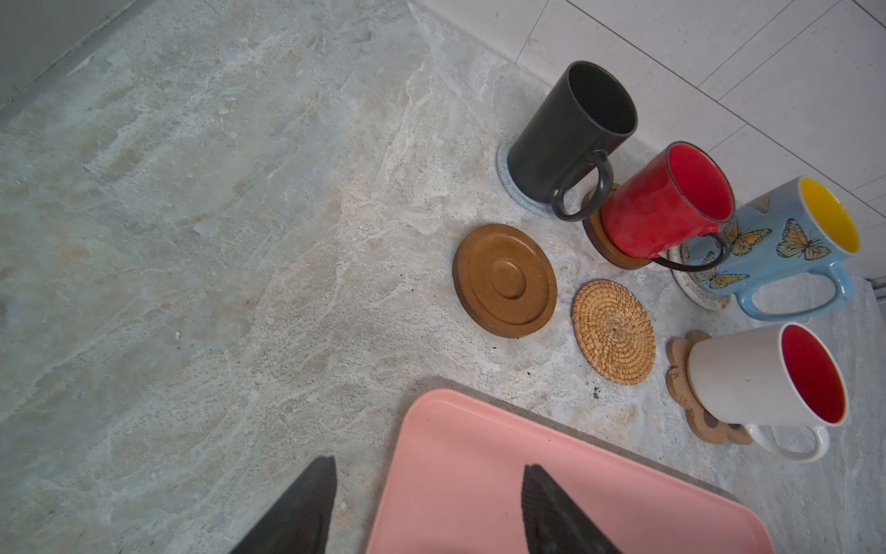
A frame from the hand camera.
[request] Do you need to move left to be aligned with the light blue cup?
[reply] no
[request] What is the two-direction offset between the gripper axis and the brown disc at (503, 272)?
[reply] Shift 3.1 inches right and 1.3 inches down.
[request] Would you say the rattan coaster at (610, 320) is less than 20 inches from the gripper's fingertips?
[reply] yes
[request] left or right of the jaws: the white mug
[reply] My answer: right.
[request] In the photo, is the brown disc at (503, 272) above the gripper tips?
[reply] Yes.
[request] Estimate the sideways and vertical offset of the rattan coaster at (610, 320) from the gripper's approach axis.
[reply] Move 7.9 inches right and 3.4 inches down.
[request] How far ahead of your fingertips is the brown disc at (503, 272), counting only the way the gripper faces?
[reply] Something like 8.8 inches.
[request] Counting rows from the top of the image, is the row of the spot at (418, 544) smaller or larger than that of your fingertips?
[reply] The row number is larger for the spot at (418, 544).
